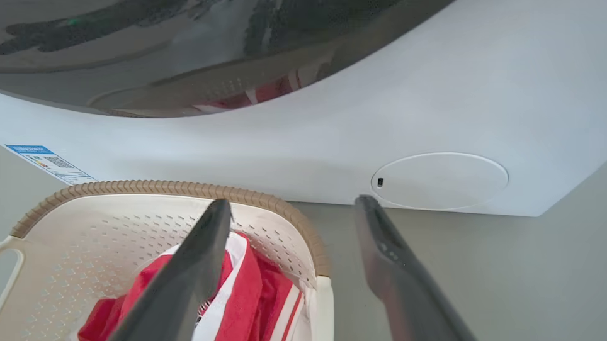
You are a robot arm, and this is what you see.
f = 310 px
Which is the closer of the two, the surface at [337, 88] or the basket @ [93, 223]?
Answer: surface at [337, 88]
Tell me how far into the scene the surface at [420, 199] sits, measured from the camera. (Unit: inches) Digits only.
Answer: 12.8
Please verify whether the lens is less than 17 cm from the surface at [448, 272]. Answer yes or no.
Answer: no
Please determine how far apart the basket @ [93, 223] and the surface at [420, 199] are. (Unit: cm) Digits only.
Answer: 32.8
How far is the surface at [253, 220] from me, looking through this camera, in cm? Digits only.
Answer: 25.5
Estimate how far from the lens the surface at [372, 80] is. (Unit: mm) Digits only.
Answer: 181
